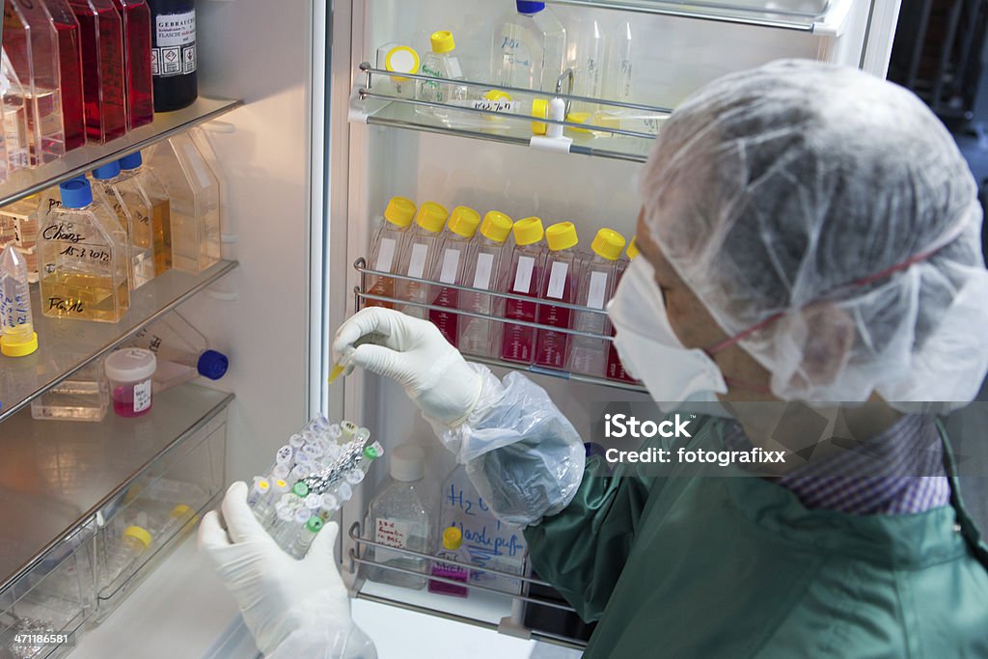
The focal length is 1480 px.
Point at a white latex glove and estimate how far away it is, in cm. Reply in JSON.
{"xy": [410, 362], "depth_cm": 137.5}
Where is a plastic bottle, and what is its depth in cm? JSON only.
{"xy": [525, 287], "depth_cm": 148.1}
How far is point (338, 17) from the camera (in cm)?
144.8
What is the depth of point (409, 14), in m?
1.502
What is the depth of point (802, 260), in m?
1.061
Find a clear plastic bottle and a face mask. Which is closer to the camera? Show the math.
Clear plastic bottle: pixel (594, 299), depth ≈ 146.6 cm
Face mask: pixel (659, 343), depth ≈ 117.6 cm
Depths: 117.6 < 146.6
Closer: face mask
